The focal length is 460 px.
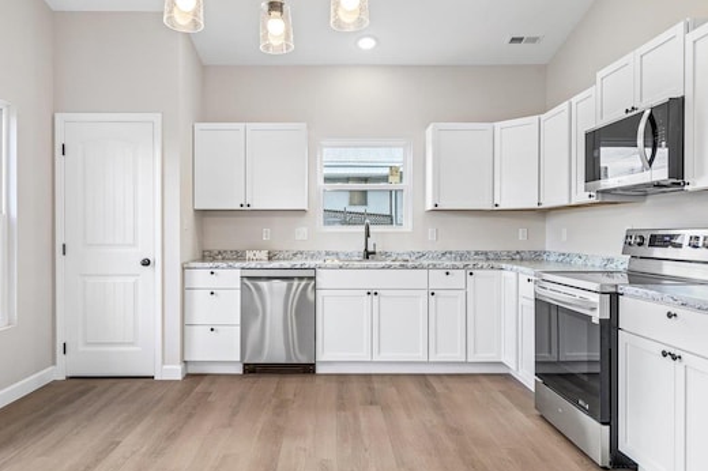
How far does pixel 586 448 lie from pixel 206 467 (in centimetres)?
198

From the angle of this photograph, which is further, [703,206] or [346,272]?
[346,272]

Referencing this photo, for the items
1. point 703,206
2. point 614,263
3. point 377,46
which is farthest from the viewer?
point 377,46

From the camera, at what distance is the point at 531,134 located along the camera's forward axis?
399 centimetres

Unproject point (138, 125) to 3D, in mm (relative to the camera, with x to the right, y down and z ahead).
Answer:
(-1791, -907, 3710)

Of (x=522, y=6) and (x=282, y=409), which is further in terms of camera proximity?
(x=522, y=6)

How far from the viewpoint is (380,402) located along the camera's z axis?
3253 millimetres

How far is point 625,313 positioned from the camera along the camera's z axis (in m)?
2.32

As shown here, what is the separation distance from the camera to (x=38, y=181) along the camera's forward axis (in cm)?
346

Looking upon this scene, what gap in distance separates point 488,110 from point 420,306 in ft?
6.90

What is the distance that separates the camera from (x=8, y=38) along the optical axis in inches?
123

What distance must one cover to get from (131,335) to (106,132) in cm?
170

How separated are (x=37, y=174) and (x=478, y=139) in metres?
3.70

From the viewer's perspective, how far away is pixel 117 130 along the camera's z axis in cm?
370

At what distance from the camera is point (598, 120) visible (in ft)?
10.4

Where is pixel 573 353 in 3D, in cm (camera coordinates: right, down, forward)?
(123, 66, 263)

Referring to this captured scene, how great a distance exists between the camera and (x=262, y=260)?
427 cm

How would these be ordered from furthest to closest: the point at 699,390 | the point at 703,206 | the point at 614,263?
the point at 614,263 → the point at 703,206 → the point at 699,390

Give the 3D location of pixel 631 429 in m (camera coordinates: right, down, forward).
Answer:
(1.33, 0.94, 2.27)

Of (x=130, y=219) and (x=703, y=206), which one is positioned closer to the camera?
(x=703, y=206)

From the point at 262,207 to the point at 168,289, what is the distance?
1098 mm

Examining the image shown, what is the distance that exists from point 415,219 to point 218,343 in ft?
7.20

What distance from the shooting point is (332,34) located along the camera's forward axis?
13.3 ft
